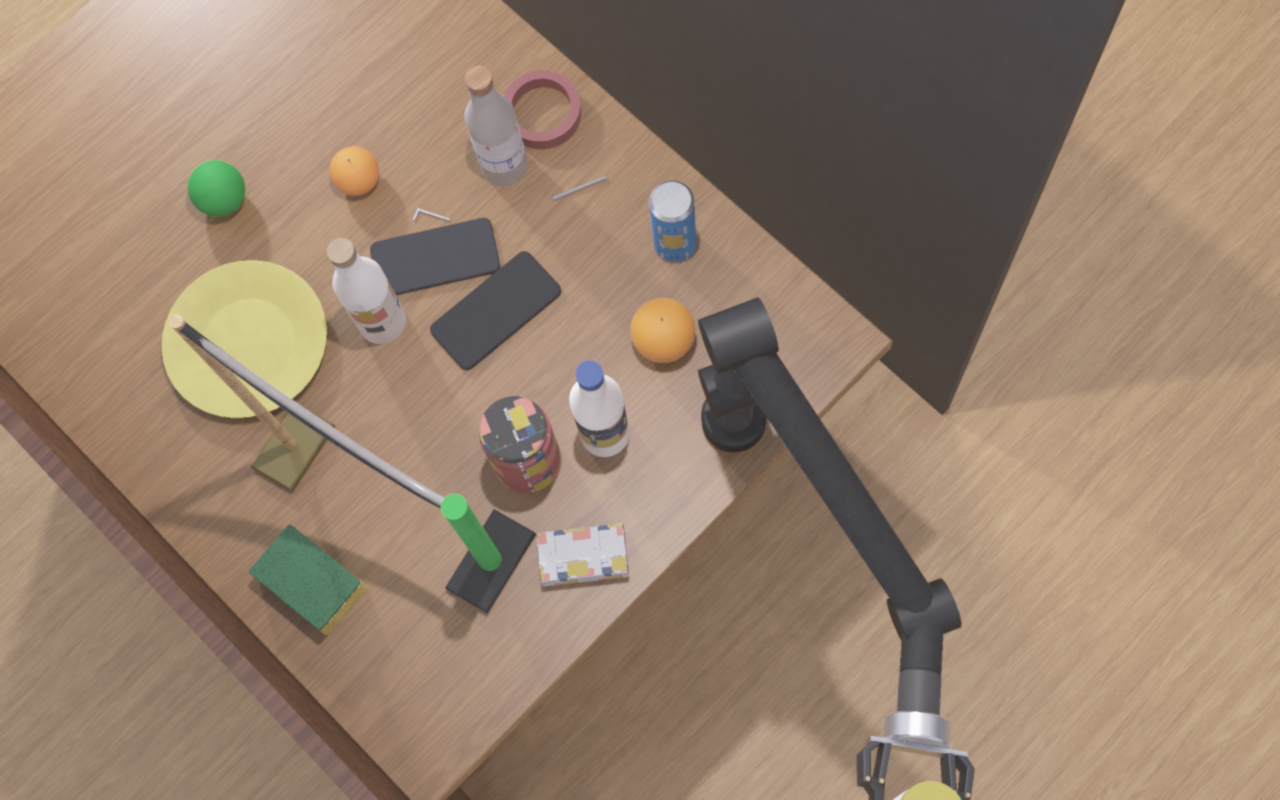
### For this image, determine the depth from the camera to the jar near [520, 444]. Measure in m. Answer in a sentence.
From the look of it, the jar near [520, 444] is 1.86 metres from the camera.

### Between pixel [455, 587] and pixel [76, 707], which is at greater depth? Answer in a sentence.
Seen from the camera, of pixel [455, 587] and pixel [76, 707] the further one is pixel [76, 707].

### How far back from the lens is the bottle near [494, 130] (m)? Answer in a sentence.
The distance from the camera to the bottle near [494, 130] is 1.97 metres.

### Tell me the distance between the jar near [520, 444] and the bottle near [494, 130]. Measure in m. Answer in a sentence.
The distance separating the jar near [520, 444] and the bottle near [494, 130] is roughly 0.39 metres.

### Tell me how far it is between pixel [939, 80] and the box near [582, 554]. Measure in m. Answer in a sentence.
Between pixel [939, 80] and the box near [582, 554], the distance is 0.70 metres.

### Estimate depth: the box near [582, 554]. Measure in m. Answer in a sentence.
The scene depth at the box near [582, 554] is 1.93 metres.

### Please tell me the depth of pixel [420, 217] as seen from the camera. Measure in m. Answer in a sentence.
From the look of it, pixel [420, 217] is 2.10 metres from the camera.

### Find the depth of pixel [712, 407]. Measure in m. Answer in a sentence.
The range from the camera to pixel [712, 407] is 1.85 metres.

